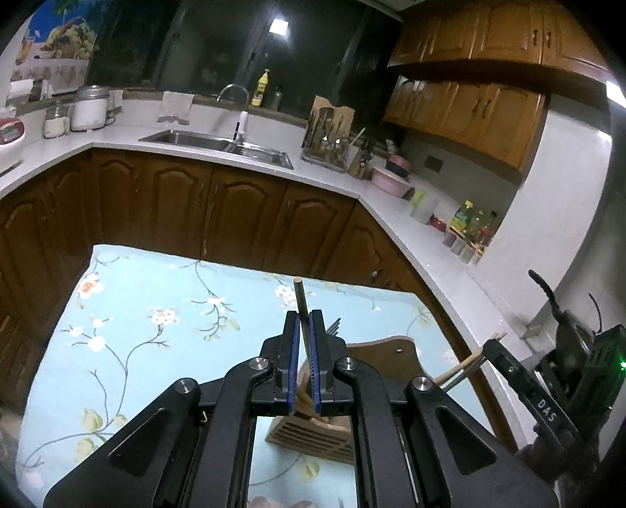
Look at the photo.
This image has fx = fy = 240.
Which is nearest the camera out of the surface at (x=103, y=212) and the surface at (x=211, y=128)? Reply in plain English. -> Comparing how far the surface at (x=103, y=212) and the surface at (x=211, y=128) are from the camera, the nearer is the surface at (x=103, y=212).
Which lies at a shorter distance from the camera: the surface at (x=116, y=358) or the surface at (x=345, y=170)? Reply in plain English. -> Between the surface at (x=116, y=358) and the surface at (x=345, y=170), the one closer to the camera is the surface at (x=116, y=358).
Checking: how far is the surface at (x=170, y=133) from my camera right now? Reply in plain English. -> Seen from the camera, the surface at (x=170, y=133) lies at a depth of 1.182 m.
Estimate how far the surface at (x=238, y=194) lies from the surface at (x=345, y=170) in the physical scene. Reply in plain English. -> As the crow flies, the surface at (x=345, y=170) to the surface at (x=238, y=194) is 0.809 m.
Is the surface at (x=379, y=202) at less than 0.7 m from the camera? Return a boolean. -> False
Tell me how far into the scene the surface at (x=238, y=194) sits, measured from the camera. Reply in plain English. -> The estimated depth of the surface at (x=238, y=194) from the camera is 1.094 m.
